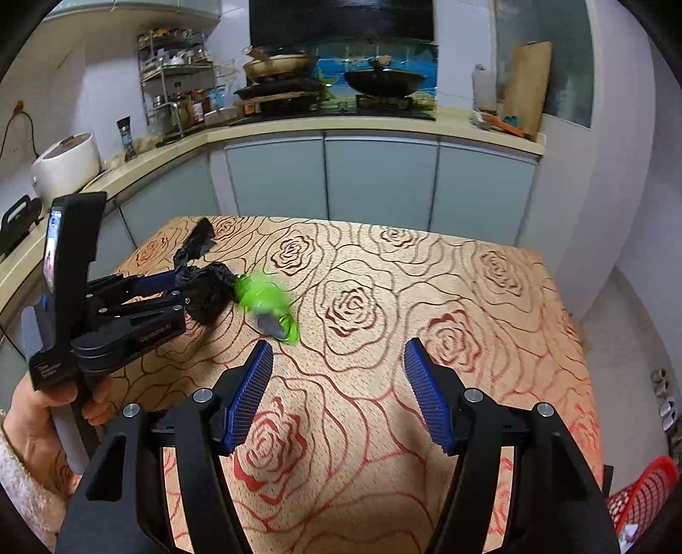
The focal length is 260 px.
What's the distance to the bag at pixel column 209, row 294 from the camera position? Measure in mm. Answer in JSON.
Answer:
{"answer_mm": 220}
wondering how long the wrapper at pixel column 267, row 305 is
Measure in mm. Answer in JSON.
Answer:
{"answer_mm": 79}
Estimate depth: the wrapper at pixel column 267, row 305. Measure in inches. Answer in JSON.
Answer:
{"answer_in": 8.2}
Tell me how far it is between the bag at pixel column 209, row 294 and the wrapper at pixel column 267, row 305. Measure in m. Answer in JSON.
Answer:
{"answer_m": 0.061}
